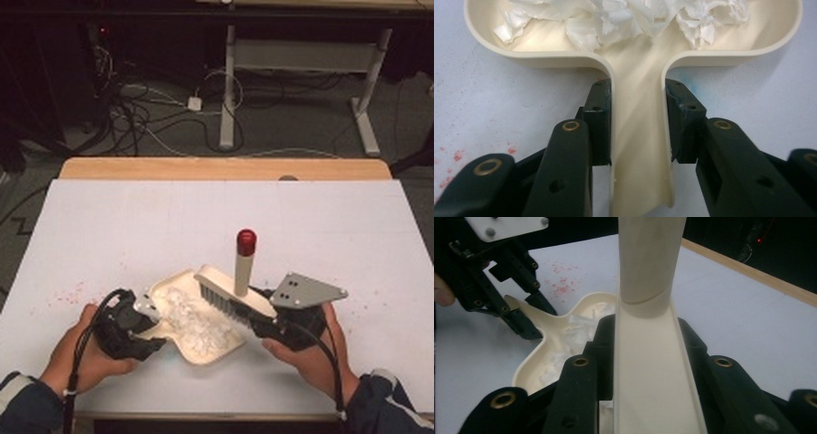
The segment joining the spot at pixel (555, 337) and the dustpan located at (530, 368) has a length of 5 centimetres.
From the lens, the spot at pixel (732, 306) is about 31 centimetres away.
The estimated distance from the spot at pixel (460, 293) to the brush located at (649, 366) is 18 centimetres.
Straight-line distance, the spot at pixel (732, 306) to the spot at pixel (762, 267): 169 centimetres.
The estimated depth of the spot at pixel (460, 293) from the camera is 16 centimetres.
